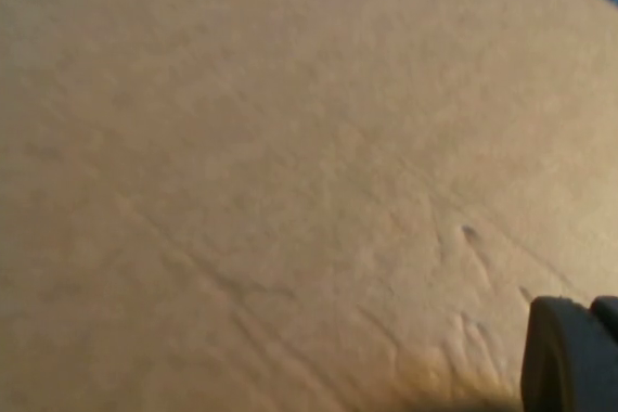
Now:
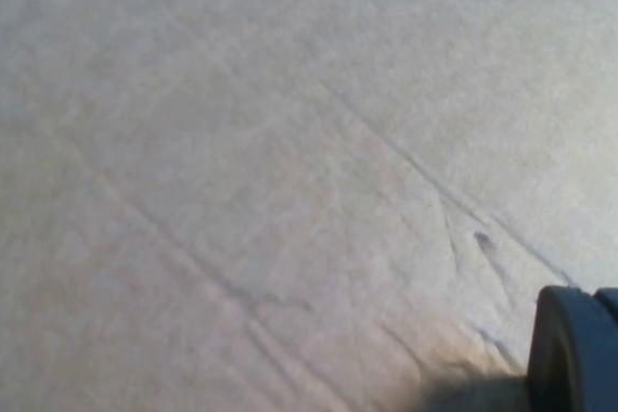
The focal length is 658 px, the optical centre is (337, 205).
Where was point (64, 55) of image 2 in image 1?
[91, 92]
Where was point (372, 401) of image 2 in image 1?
[345, 376]
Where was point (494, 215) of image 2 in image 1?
[480, 213]
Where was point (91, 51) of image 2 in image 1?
[114, 87]
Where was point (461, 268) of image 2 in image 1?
[443, 261]
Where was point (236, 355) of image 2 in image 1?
[224, 334]
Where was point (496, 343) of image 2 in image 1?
[476, 324]
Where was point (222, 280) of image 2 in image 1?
[216, 272]
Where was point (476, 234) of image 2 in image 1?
[463, 228]
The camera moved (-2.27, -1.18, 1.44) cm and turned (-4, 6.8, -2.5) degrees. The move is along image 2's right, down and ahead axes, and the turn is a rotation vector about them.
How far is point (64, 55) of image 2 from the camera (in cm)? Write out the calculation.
In image 1: (91, 92)
Lens distortion: small
Without the rotation = (91, 92) rotated by (4, -6.8, 2.5) degrees = (-1, 23)
Shift in x = -1 - 64 = -65 px
Pixels from centre = -1 - 337 = -338 px
Depth = (focal length · move right - pixels from centre · move ahead) / shift = (658 · (-2.27) - (-338) · 1.44) / (-65) = (-1493.66 - (-486.72)) / (-65) = -1006.94 / (-65) = 15.5 cm
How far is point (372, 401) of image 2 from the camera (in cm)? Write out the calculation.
In image 1: (345, 376)
Lens distortion: small
Without the rotation = (345, 376) rotated by (4, -6.8, 2.5) degrees = (261, 327)
Shift in x = 261 - 372 = -111 px
Pixels from centre = 261 - 337 = -76 px
Depth = (focal length · move right - pixels from centre · move ahead) / shift = (658 · (-2.27) - (-76) · 1.44) / (-111) = (-1493.66 - (-109.44)) / (-111) = -1384.22 / (-111) = 12.5 cm
